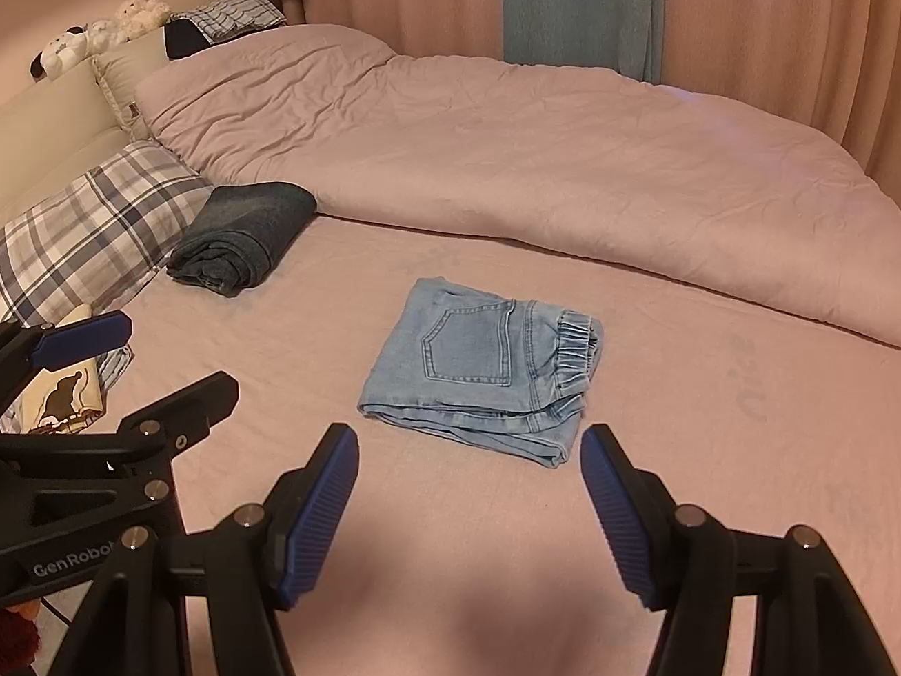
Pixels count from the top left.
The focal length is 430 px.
To reach the back pocket, does the plaid pillow near (121,241) need to go left or right, judging by the image?
right

Is the back pocket skinnier than 7 inches? Answer yes or no.
Yes

Ignoring horizontal offset, is the plaid pillow near (121,241) down or up from the back pocket in the frame?
up

